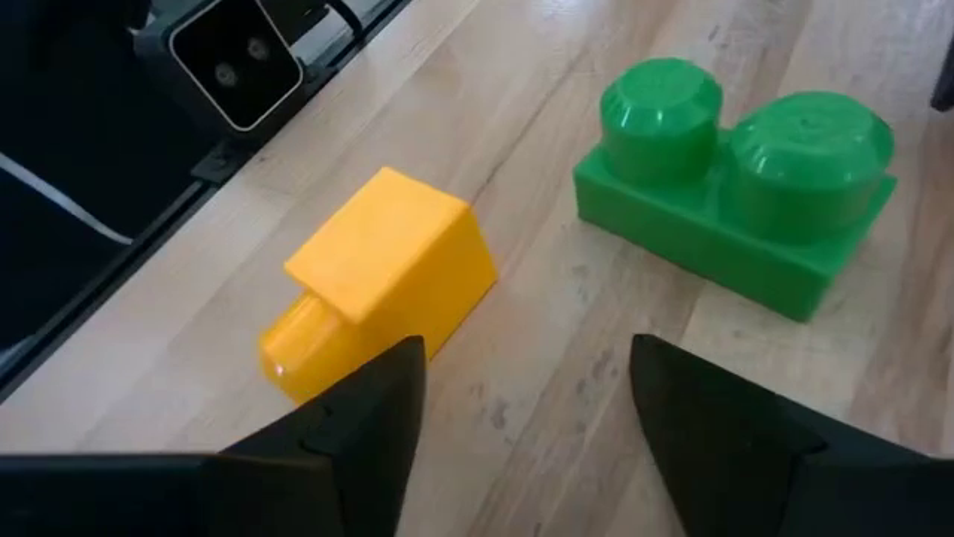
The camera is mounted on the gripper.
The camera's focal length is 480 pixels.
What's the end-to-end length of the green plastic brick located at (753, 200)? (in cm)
6

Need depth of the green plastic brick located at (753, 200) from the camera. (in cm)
10

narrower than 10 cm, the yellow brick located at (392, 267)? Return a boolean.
true

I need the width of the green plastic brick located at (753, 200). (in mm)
41

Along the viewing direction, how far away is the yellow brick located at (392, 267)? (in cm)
11

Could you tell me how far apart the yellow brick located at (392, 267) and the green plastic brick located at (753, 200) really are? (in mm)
76

